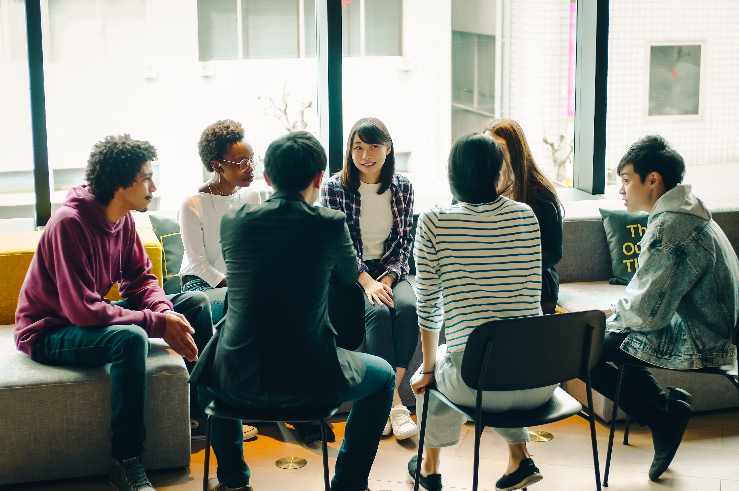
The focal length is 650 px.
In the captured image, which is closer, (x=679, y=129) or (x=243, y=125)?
(x=243, y=125)

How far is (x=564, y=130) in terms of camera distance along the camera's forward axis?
170 inches

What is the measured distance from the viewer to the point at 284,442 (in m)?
2.60

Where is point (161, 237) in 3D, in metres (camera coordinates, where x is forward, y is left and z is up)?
(3.08, 0.98, 0.04)

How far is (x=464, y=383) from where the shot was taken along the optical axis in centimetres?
181

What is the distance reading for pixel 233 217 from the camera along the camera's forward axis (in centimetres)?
165

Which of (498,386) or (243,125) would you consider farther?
(243,125)

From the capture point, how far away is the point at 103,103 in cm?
369

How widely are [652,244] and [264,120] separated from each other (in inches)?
100

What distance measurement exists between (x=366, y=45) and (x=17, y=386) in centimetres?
275

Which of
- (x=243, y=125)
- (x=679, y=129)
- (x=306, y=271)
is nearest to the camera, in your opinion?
(x=306, y=271)

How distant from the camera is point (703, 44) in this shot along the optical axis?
175 inches

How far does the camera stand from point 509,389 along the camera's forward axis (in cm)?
175

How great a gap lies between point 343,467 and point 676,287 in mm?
1193

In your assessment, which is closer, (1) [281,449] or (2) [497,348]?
(2) [497,348]

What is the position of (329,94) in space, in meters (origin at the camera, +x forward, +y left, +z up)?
(3.62, 0.22, 0.84)

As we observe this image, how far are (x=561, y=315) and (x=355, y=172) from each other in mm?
1385

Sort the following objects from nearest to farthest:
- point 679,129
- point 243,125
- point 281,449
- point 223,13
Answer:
1. point 281,449
2. point 243,125
3. point 223,13
4. point 679,129

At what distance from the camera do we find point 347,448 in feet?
6.49

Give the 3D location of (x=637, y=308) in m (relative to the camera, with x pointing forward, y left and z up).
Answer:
(2.16, -0.89, -0.21)

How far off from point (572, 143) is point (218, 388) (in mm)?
3290

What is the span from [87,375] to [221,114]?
2.12 metres

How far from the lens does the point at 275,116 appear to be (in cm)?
399
